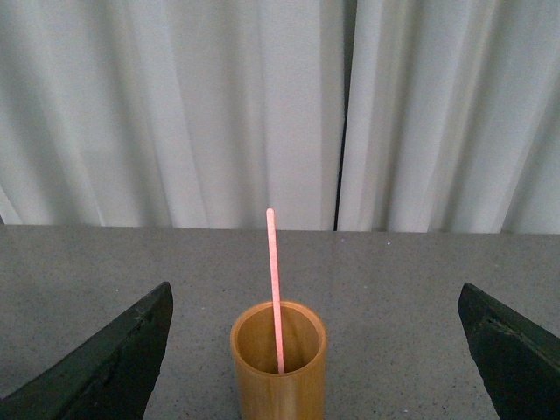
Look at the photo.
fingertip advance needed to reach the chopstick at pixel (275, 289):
15.9 centimetres
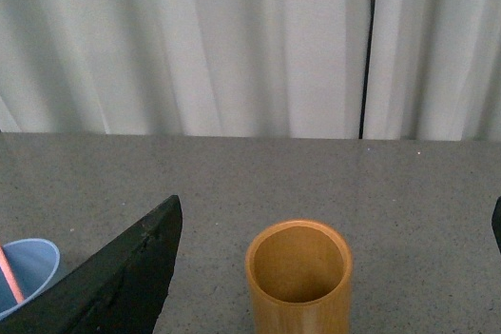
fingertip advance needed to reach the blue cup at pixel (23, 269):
14.7 centimetres
